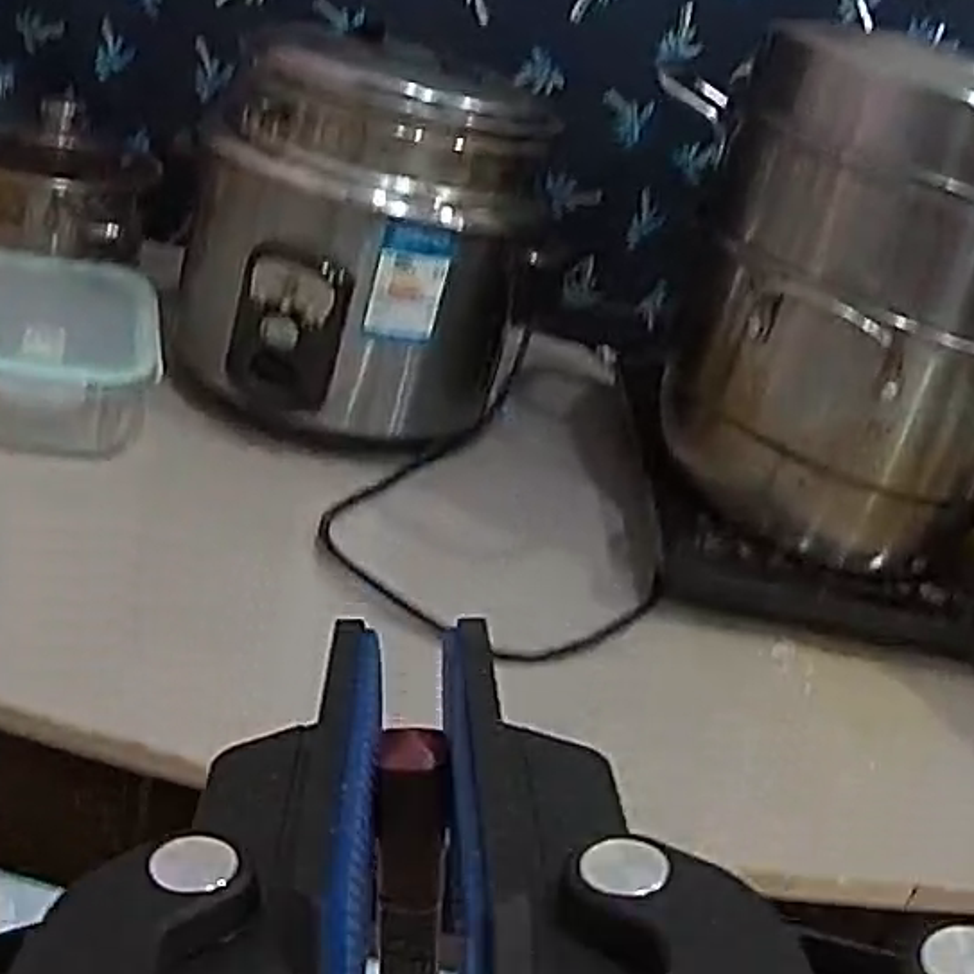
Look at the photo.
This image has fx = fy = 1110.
How far should the steel steamer pot seen at 912,293 move left/right, up/down and forward/back, in the camera's frame, to reach where the rice cooker seen at 354,259 is?
Options: left 32.5 centimeters, then up 2.4 centimeters, then forward 9.3 centimeters | right 32.5 centimeters, then up 2.4 centimeters, then forward 9.3 centimeters | left 32.5 centimeters, then down 2.4 centimeters, then forward 9.3 centimeters | right 32.5 centimeters, then down 2.4 centimeters, then forward 9.3 centimeters

left 32.5 centimeters, then up 2.4 centimeters, then forward 9.3 centimeters

Give the horizontal direction the lidded food box seen at 42,347 has to move in to be centred in the image.
Options: left | right

right

Is the rice cooker too wide for a parallel gripper with a 10 centimeters stroke?
Options: Yes | No

Yes

